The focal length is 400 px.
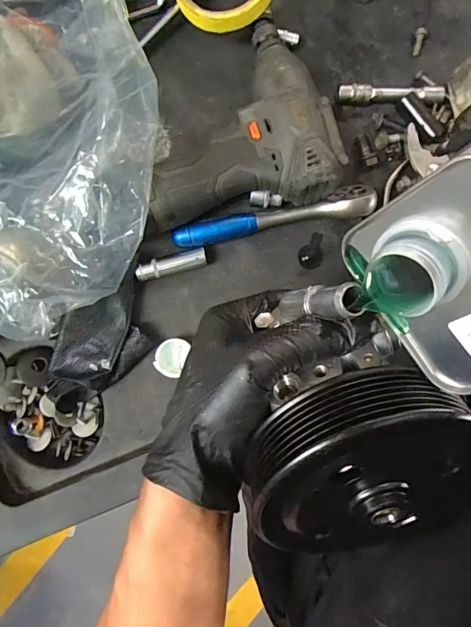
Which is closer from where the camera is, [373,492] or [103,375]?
[373,492]

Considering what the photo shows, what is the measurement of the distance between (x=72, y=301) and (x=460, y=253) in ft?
0.935

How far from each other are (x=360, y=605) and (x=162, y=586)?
0.363 ft

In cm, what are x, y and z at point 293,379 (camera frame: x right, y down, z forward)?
(3.1, 3.5, 21.6)

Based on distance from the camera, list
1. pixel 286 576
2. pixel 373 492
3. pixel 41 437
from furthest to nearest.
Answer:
pixel 41 437 → pixel 286 576 → pixel 373 492

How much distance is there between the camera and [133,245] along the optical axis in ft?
1.037

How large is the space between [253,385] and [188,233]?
193mm

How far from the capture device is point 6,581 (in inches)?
53.11

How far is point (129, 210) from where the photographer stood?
0.315 meters

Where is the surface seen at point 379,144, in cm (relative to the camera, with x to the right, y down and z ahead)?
(12.9, -15.2, 36.3)

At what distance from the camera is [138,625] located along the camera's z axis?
0.210 m

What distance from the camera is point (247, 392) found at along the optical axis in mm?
195

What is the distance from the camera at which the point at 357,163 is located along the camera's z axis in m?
0.373

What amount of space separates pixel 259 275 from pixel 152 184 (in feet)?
0.405

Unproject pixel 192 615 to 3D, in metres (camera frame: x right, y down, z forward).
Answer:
(-0.023, 0.164, 0.218)

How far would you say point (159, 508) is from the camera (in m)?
0.211

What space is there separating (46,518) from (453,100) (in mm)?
511

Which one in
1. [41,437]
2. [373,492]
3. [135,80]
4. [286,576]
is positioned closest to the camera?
[373,492]

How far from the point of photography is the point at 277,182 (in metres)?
0.327

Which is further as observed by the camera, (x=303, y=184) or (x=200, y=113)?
(x=200, y=113)

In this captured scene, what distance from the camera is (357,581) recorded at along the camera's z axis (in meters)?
0.238

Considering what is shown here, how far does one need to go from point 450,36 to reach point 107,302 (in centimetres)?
39.3

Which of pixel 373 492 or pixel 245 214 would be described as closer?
pixel 373 492
